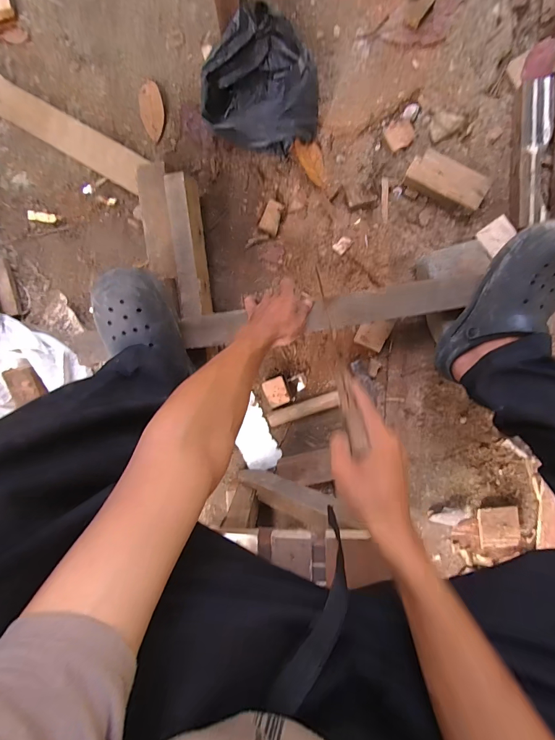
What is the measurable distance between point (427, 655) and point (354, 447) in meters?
0.177

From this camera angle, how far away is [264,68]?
0.619 meters

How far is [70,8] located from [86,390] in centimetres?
73.0

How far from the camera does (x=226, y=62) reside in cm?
58.9

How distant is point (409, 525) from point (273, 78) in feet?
2.443

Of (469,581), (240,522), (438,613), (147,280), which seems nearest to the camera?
(438,613)

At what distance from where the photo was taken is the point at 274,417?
717mm

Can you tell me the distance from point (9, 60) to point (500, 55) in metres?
0.894

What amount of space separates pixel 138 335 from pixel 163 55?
0.541m

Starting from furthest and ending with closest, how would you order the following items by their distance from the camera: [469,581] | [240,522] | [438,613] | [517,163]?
[517,163] > [240,522] > [469,581] > [438,613]

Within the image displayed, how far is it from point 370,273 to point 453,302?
0.166 m

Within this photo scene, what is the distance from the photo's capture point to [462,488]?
719 millimetres

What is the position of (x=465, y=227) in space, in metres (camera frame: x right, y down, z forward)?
(0.358, -0.272, 0.663)

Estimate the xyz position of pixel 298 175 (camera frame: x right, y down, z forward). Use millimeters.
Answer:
(41, -375, 672)

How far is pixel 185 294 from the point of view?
0.628 meters

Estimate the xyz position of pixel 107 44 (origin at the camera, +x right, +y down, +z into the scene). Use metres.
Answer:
(-0.313, -0.597, 0.639)

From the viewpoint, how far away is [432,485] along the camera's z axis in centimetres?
72.0

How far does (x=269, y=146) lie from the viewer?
0.634 metres

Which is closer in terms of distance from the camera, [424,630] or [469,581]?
[424,630]

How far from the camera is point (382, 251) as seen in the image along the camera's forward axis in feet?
2.205

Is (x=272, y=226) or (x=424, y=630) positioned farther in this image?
(x=272, y=226)

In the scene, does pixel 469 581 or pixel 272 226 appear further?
pixel 272 226

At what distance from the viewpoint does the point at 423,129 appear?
25.64 inches
